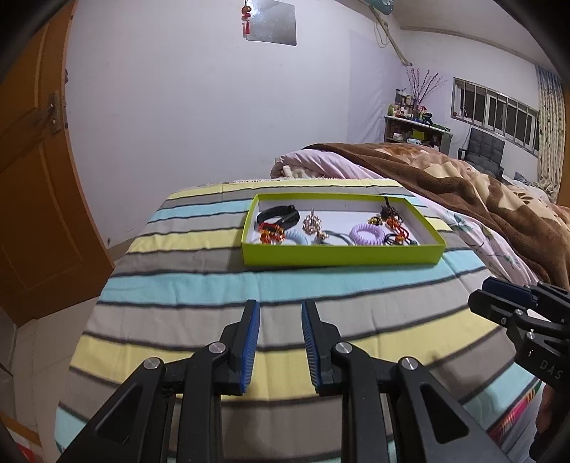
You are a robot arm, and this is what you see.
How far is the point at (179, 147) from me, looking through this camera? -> 106.5 cm
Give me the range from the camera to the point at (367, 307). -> 21.5 cm
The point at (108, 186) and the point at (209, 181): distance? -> 64.5 cm
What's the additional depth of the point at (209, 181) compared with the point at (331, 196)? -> 92.0 cm
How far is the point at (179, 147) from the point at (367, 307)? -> 126.9 cm
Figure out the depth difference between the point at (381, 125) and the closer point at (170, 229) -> 165.5 cm
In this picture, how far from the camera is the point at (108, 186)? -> 90.9 cm
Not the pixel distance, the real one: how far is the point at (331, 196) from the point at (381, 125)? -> 231.5 cm
